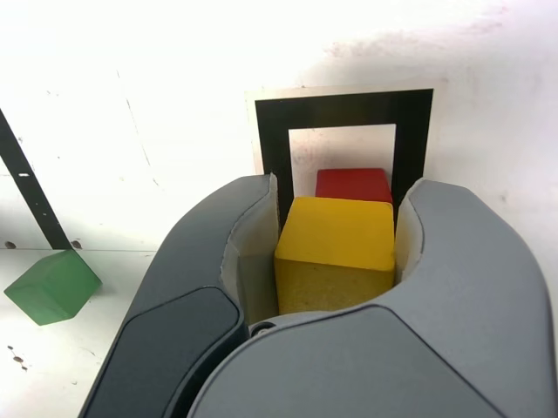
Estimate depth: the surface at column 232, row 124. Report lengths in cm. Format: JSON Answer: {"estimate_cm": 20.6}
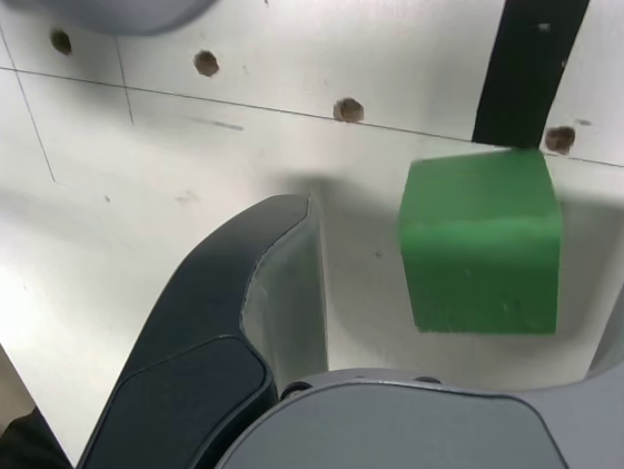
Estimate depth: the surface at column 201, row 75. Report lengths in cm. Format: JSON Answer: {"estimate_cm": 15.0}
